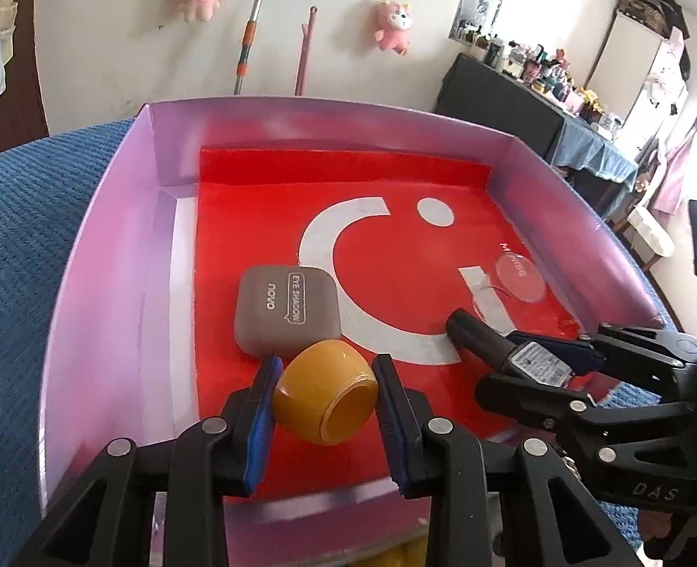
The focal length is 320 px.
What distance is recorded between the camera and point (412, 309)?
0.187 meters

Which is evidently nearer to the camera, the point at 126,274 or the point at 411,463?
the point at 411,463

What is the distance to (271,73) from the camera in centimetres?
104.3

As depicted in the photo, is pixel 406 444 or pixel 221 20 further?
pixel 221 20

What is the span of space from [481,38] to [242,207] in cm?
162.1

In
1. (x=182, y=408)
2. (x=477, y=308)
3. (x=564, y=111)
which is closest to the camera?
(x=182, y=408)

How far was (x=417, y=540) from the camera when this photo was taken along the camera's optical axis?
0.079m

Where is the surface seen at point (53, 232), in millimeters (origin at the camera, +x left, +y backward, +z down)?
(203, -152, -36)

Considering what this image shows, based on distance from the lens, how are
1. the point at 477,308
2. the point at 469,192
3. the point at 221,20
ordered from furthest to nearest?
1. the point at 221,20
2. the point at 469,192
3. the point at 477,308

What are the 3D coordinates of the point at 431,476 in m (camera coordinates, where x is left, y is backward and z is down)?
(-0.020, -0.066, 0.046)

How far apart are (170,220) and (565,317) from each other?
0.295 m

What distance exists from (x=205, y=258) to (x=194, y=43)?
3.877ft

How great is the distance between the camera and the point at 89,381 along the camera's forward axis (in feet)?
0.245

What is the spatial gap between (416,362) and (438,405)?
2.6cm

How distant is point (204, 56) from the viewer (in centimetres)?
89.4

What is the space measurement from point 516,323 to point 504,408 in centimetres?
9.0

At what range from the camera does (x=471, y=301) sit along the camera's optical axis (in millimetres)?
204

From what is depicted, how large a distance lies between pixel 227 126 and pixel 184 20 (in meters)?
1.109

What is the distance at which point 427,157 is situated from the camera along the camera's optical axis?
9.96 inches

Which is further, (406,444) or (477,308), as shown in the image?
(477,308)

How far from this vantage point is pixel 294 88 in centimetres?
113.3

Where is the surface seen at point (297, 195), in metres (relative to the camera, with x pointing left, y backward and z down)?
(0.036, -0.225, -0.064)

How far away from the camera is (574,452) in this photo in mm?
88
